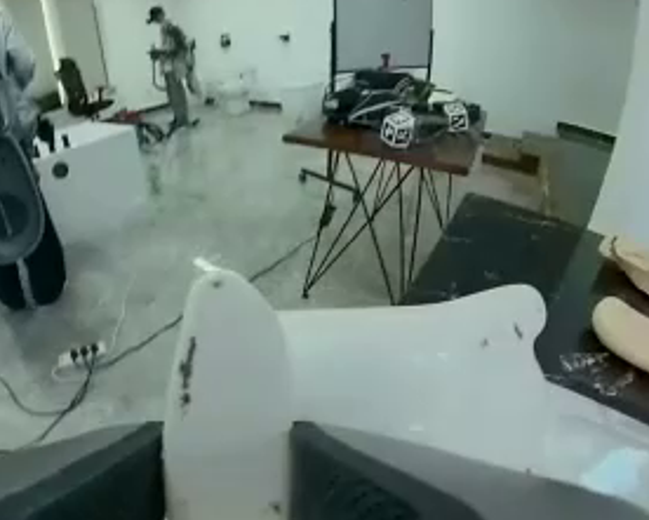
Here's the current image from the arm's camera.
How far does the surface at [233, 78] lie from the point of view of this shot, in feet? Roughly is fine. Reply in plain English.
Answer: The camera is separated from the surface at [233, 78] by 16 ft.
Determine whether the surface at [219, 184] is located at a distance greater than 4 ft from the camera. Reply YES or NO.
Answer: YES
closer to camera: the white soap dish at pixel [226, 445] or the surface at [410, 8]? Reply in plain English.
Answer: Between the white soap dish at pixel [226, 445] and the surface at [410, 8], the lens is nearest to the white soap dish at pixel [226, 445].
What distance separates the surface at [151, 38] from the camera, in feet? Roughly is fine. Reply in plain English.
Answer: The camera's distance to the surface at [151, 38] comes out to 15 ft.
